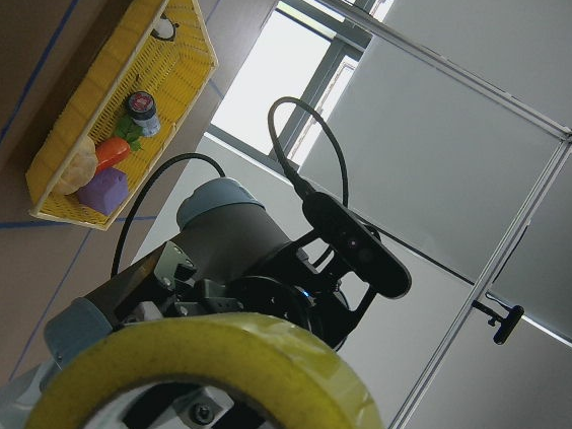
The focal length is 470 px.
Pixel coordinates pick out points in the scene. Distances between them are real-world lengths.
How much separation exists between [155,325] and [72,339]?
26.6 centimetres

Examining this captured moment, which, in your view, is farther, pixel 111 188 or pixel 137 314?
pixel 111 188

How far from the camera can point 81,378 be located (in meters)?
0.135

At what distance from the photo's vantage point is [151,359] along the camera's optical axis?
0.129m

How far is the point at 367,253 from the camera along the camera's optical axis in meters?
0.289

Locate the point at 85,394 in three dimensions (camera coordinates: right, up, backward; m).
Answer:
(-0.057, -0.052, -0.134)

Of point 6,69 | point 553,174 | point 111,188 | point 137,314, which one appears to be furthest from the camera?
point 553,174

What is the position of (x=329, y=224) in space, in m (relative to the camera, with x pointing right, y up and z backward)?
(0.027, -0.006, -0.299)

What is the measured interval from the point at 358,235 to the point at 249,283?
2.87 inches

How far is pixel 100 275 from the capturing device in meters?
1.210

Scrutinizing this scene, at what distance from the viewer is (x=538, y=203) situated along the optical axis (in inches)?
52.14

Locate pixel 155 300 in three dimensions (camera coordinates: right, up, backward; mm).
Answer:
(-58, -39, -211)

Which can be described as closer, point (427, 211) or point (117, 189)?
point (117, 189)

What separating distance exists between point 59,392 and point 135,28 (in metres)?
0.619

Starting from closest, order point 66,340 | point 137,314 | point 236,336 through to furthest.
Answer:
point 236,336
point 137,314
point 66,340

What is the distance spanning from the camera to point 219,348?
125 millimetres

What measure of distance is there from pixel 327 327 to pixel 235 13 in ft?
3.150

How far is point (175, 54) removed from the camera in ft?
2.903

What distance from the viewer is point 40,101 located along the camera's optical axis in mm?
616

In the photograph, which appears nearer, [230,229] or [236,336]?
[236,336]

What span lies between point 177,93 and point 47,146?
1.037 ft

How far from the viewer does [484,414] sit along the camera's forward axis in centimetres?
262.4

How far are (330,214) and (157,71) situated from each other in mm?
675
